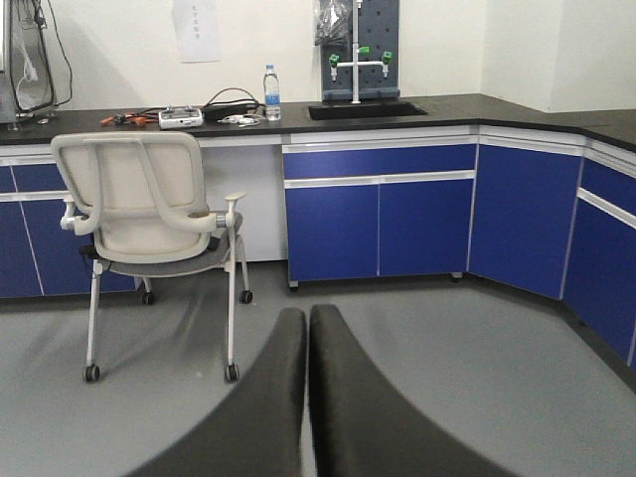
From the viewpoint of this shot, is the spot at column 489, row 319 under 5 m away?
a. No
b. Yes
b
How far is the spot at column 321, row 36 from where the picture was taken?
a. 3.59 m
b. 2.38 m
b
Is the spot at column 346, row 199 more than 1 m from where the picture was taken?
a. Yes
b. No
a
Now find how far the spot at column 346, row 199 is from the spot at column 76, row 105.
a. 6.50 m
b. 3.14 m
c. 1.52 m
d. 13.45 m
c
